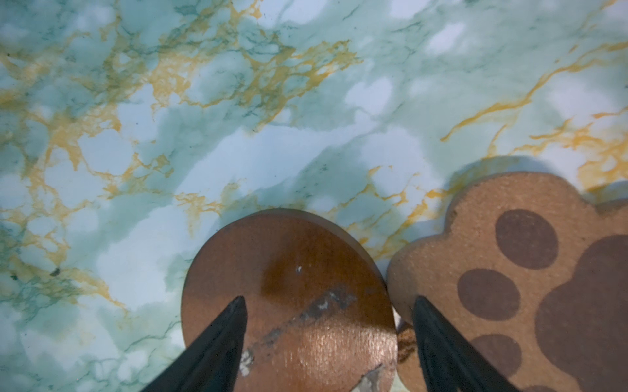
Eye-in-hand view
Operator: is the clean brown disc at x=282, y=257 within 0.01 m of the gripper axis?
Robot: no
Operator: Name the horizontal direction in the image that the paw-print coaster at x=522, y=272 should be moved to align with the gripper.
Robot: left
